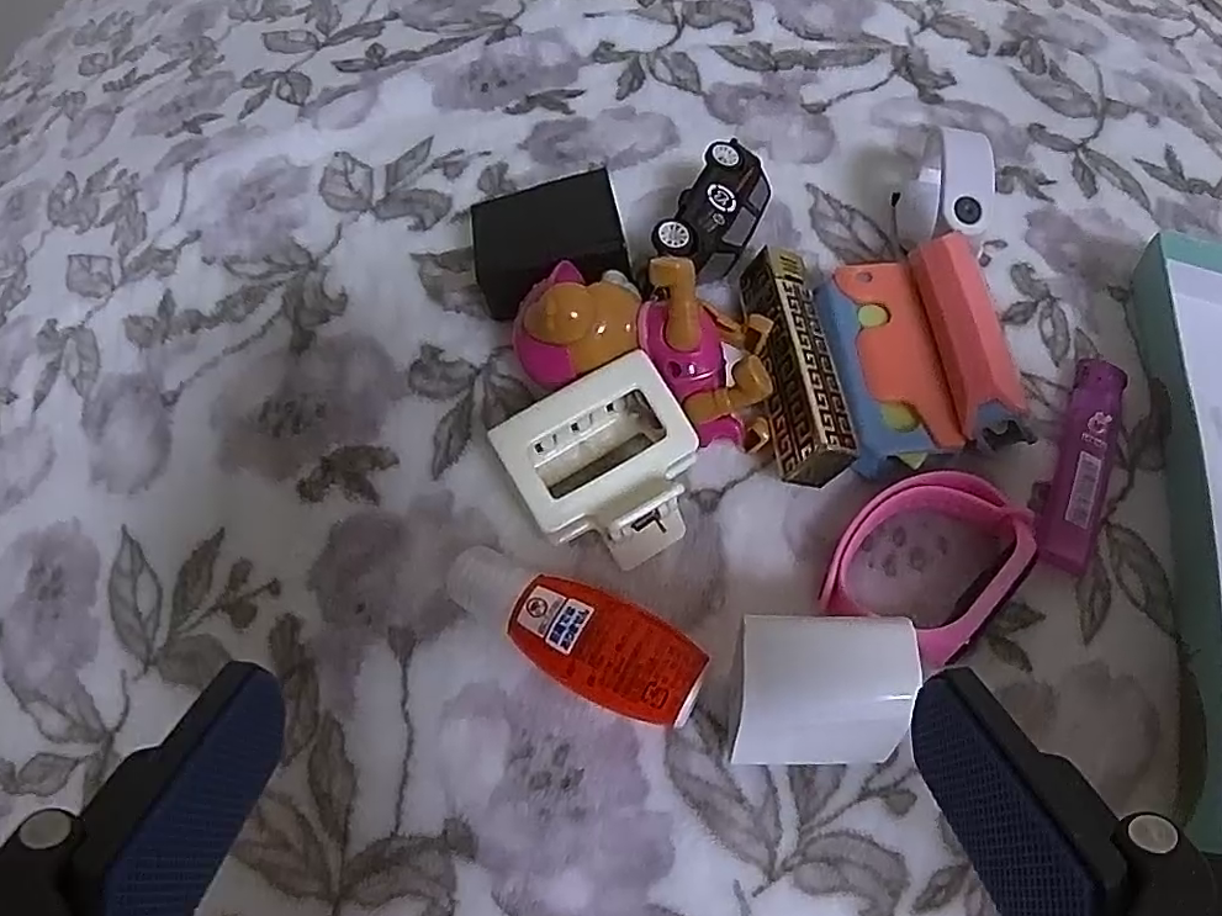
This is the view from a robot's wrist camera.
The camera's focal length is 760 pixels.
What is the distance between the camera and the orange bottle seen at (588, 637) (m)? 0.188
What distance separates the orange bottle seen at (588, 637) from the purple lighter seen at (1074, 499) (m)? 0.152
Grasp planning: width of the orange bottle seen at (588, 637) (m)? 0.026
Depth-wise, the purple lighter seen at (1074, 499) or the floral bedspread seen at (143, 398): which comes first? purple lighter
